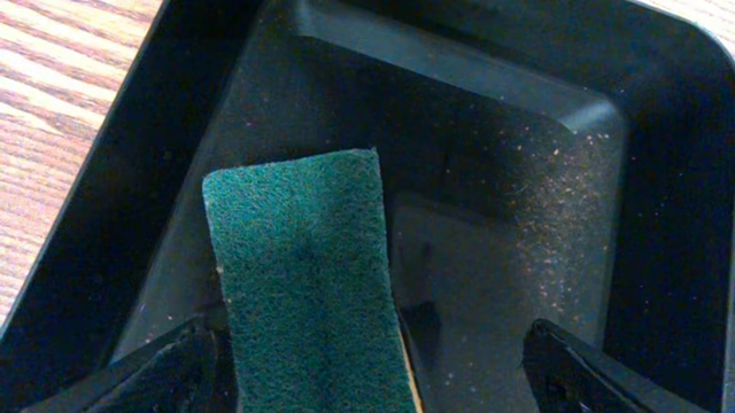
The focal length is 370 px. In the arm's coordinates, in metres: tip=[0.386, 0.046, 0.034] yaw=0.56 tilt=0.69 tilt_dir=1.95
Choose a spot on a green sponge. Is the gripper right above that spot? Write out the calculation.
Green sponge: at (304, 286)
Spot straight below the gripper: (355, 328)
Offset right in the picture ≈ -0.017 m
Offset up in the picture ≈ 0.013 m
Picture right, in the arm's axes = (cos(yaw), sin(yaw)) = (cos(0.56), sin(0.56)) = (0.847, 0.531)
Picture up, in the arm's axes = (-sin(yaw), cos(yaw)) = (-0.531, 0.847)
Move = offset right × picture right + offset up × picture up = -0.017 × (0.847, 0.531) + 0.013 × (-0.531, 0.847) = (-0.021, 0.002) m
New position = tip + move = (0.386, 0.046) + (-0.021, 0.002) = (0.365, 0.048) m
Distance to move = √((-0.021)² + 0.002²) = 0.021 m
Lined up (within 0.02 m)? 0.021 ≥ 0.02, so no
